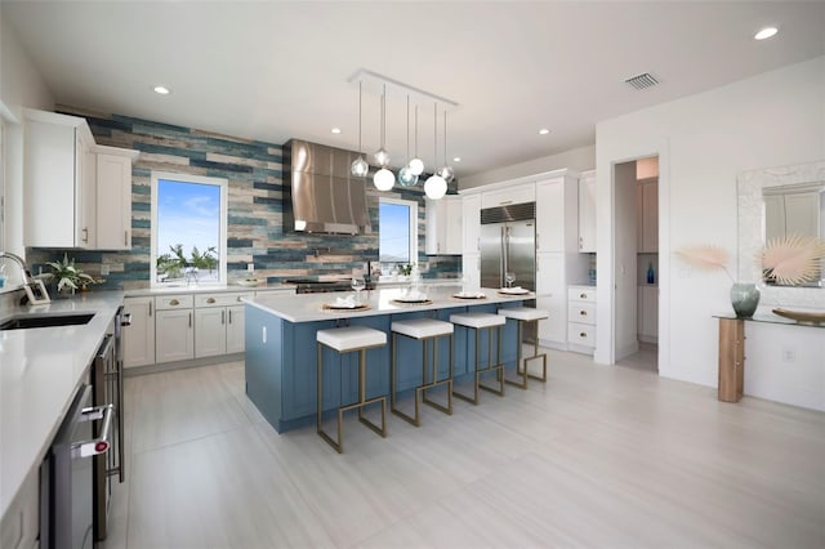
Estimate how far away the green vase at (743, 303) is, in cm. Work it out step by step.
Edge pixels: (745, 282), (745, 319)
True size: about 30.7 cm
Apparent size = 319 - 282 = 37 px
Focal length: about 390 px
Distance from the camera = focal length * true size / apparent size = 390 * 30.7 / 37 = 323.6 cm
